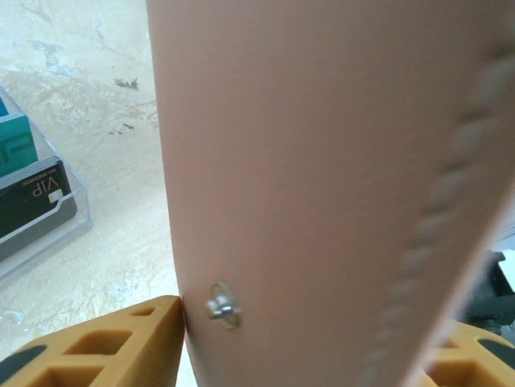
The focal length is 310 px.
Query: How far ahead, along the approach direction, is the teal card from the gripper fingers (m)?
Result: 0.159
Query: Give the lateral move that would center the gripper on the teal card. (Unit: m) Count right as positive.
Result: -0.186
